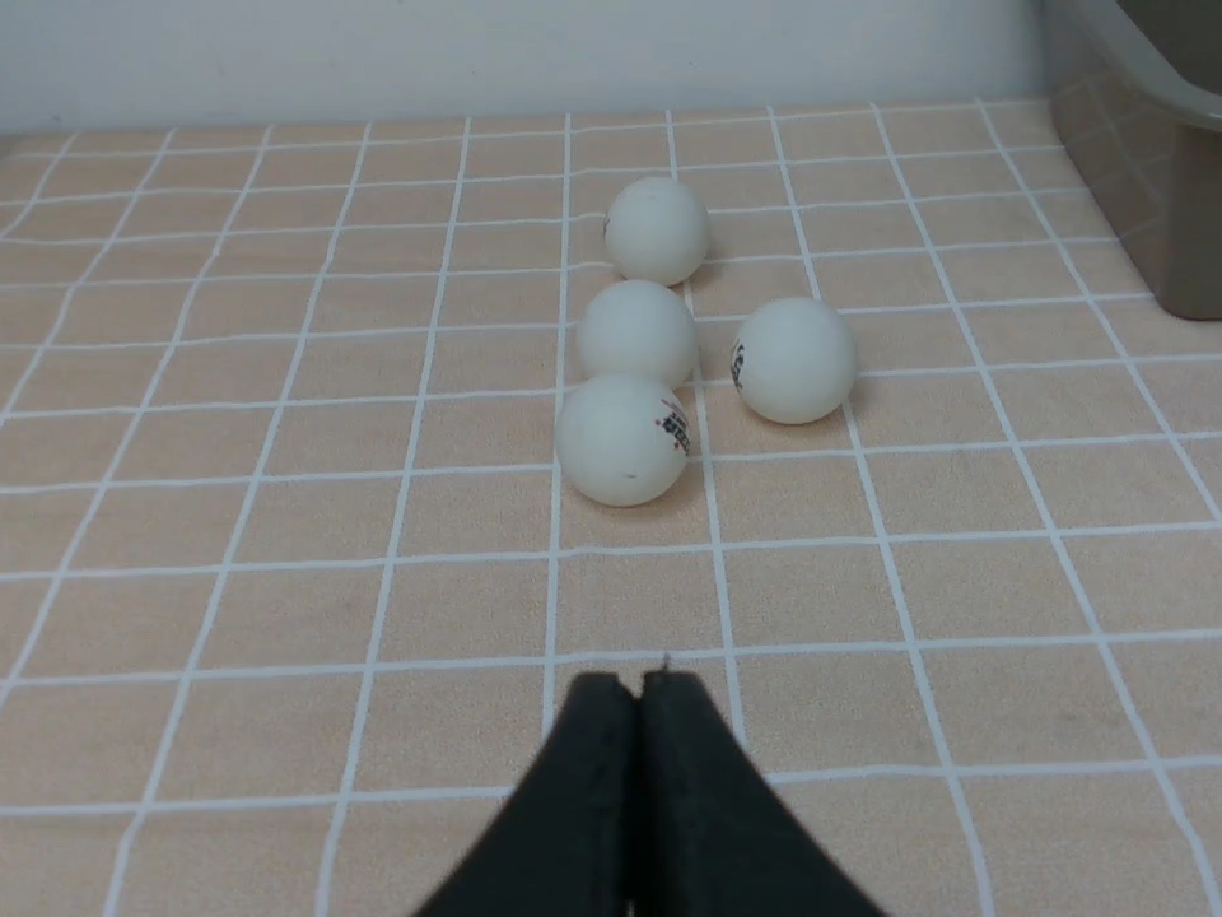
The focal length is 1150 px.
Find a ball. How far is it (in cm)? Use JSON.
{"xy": [792, 345], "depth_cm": 35.4}
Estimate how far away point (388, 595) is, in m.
0.324
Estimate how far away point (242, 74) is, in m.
0.563
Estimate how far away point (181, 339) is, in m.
0.426
